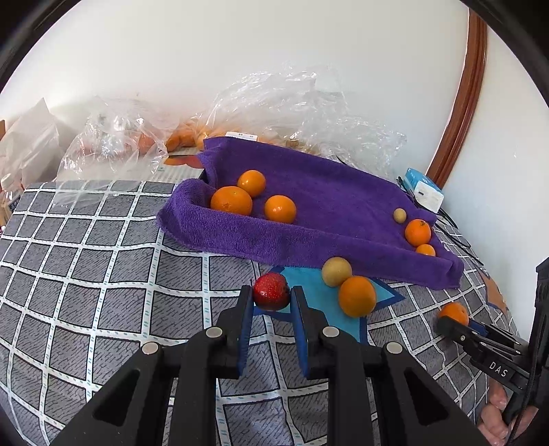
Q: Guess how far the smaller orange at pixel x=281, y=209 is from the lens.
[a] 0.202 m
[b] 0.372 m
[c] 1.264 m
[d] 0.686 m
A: a
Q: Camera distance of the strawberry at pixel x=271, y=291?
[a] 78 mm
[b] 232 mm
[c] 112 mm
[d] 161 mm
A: c
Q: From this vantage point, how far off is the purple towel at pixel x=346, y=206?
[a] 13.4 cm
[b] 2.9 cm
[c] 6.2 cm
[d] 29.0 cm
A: d
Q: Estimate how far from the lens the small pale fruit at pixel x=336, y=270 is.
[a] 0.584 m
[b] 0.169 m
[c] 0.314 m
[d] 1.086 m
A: b
